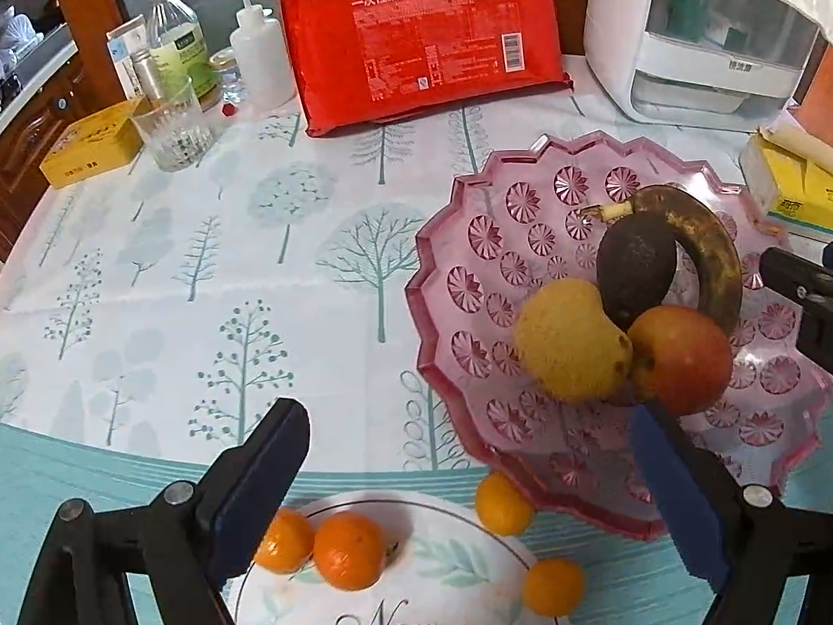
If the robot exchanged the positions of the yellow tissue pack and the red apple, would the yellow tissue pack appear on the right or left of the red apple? left
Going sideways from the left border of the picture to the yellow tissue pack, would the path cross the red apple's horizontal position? yes
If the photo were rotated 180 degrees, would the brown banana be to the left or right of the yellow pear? left
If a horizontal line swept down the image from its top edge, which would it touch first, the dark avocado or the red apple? the dark avocado
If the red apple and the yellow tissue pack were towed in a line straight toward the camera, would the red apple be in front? yes
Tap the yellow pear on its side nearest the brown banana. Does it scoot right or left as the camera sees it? left
